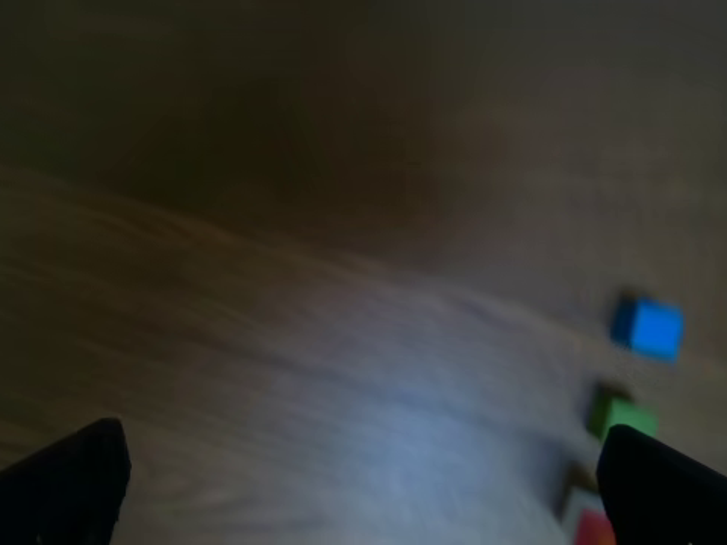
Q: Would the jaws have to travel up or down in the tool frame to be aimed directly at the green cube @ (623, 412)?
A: Down.
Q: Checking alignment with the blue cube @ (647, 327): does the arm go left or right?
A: Right.
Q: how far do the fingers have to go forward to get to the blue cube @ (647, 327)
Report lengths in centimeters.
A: 17.9 cm.
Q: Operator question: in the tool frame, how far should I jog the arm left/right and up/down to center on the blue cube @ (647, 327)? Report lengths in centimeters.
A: Right by 15.7 cm and down by 8.0 cm.
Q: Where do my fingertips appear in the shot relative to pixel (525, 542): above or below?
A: Above.
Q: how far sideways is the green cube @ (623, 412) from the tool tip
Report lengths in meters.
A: Right by 0.150 m.
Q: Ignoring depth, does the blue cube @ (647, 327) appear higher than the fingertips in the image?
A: Yes.
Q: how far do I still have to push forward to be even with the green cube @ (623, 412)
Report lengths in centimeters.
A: 16.6 cm.
